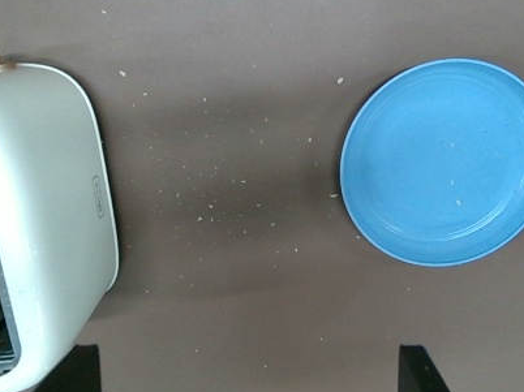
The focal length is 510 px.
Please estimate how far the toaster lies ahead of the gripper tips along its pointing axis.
Close to 167 millimeters.
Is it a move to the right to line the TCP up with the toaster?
No
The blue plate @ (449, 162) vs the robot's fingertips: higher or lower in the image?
The blue plate @ (449, 162) is higher in the image.
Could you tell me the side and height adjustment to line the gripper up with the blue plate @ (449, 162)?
168 millimeters to the right and 37 millimeters up to line up with the blue plate.
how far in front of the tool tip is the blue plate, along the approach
Something like 320 millimeters.
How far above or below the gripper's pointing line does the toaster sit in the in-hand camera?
Go 34 millimeters up.
